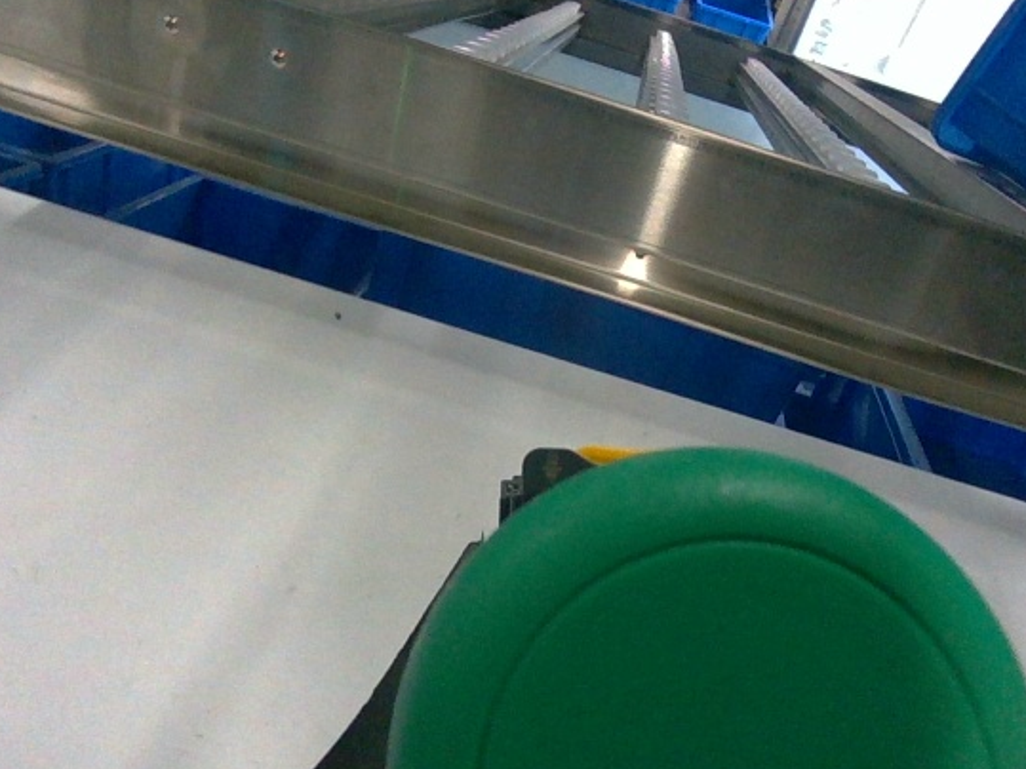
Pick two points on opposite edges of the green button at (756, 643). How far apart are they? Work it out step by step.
Actual size ≈ 5.2 cm
Edge pixels: (415, 643), (1009, 643)
Size in the image = 1009 - 415 = 594 px
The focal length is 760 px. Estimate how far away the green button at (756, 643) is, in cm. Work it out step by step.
Distance = focal length · actual size / size in the image = 760 · 5.2 / 594 = 6.7 cm
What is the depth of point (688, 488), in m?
0.065
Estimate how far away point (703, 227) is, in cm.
39.8
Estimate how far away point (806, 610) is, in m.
0.062
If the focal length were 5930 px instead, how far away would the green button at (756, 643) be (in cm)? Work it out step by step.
Distance = focal length · actual size / size in the image = 5930 · 5.2 / 594 = 51.9 cm
